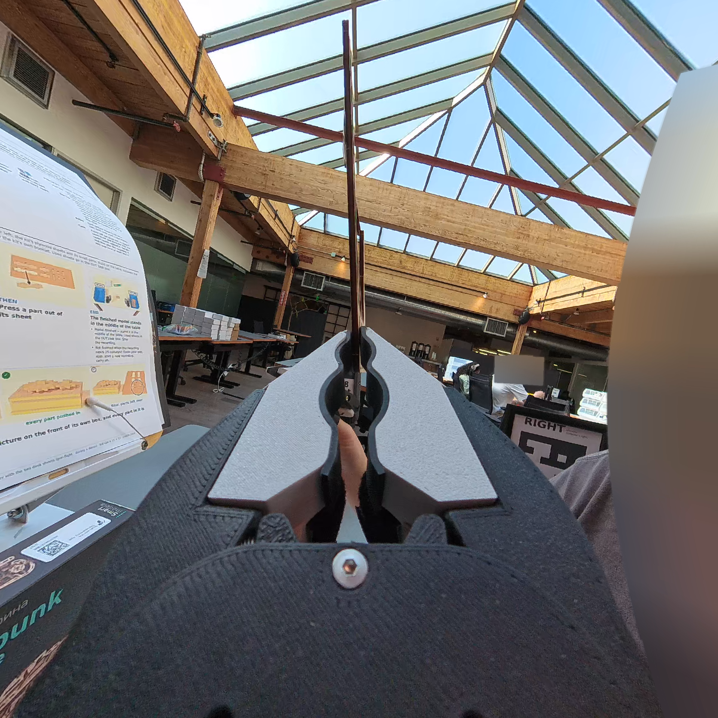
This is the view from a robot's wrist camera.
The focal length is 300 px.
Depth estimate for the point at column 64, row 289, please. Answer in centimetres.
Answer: Approximately 33.8 centimetres
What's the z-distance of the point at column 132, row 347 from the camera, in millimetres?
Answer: Approximately 427 millimetres
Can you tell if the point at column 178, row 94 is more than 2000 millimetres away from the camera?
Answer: Yes
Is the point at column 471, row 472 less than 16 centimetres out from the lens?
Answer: Yes
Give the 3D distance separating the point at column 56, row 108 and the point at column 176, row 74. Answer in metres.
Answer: Approximately 1.443 metres
